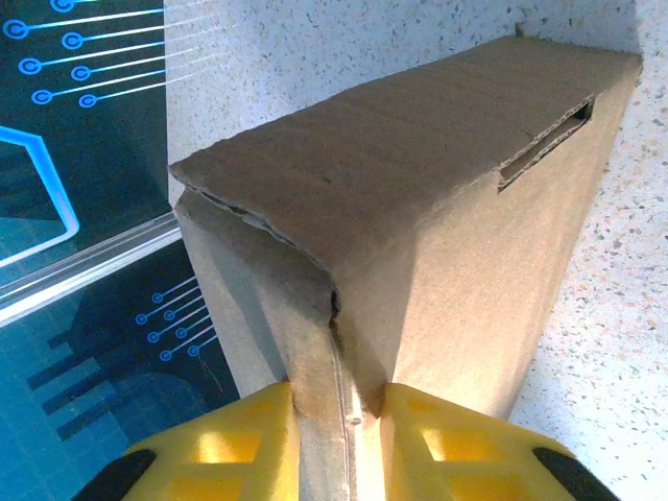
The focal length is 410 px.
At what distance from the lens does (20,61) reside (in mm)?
350

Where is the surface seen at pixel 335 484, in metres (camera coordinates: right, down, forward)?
(0.000, 0.059, 0.104)

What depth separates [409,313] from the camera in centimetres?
9.0

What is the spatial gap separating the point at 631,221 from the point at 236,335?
0.170 metres

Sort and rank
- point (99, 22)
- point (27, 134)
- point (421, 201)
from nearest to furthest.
point (421, 201) < point (99, 22) < point (27, 134)

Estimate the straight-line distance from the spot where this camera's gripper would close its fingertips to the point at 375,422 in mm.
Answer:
9

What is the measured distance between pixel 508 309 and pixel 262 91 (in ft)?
0.870

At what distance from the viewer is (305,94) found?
0.294 m

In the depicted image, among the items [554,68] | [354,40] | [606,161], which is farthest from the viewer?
[354,40]

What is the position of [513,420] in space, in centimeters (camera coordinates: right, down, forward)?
(12.8, 11.9, 29.3)

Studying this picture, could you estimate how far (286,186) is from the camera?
0.083 meters

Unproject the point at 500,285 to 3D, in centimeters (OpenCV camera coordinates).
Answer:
(5.4, 1.0, 13.4)

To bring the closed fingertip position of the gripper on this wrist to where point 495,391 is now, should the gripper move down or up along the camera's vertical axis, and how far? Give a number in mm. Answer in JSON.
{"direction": "down", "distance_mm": 34}

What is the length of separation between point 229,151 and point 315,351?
51 mm

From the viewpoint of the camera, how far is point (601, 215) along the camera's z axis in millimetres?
181

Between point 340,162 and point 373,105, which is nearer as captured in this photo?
point 340,162

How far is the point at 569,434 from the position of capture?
258mm

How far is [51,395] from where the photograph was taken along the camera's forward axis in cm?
58.7

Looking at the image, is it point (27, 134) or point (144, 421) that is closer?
point (27, 134)

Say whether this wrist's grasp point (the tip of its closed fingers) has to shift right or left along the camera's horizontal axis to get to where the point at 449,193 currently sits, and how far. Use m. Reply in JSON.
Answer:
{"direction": "right", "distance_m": 0.022}

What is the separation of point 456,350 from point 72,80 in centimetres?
44.5

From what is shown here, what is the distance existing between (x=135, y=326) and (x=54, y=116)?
1.183 ft

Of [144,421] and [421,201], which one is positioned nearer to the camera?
[421,201]

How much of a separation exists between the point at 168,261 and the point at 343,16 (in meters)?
0.597

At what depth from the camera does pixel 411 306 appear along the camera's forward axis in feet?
0.293

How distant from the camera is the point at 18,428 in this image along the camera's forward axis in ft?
1.835

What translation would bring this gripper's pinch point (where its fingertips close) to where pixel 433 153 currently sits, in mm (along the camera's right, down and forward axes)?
(21, -58, 0)
